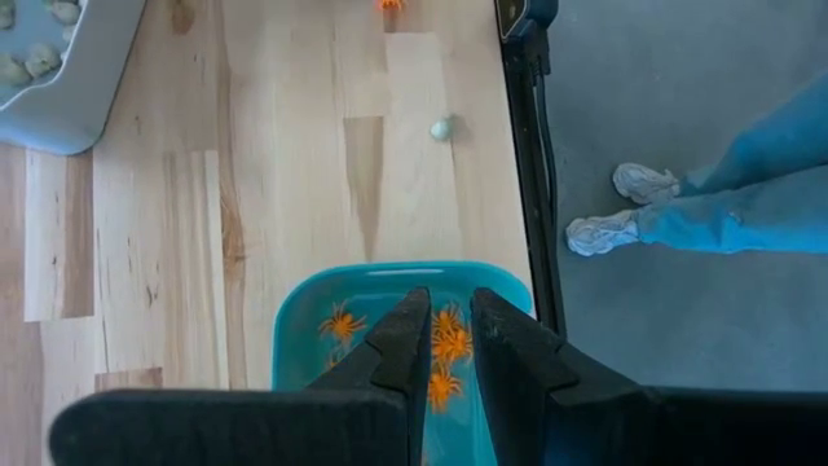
### Distance the end effector must still advance to draw level with the teal tray at (300,339) in cm? Tell me briefly.
The teal tray at (300,339): 12.8 cm.

### how much to move the arm left or right and up or down so it lines up with the teal tray at (300,339)
(in cm) Answer in a sentence.
Shift 8.3 cm left and 9.5 cm down.

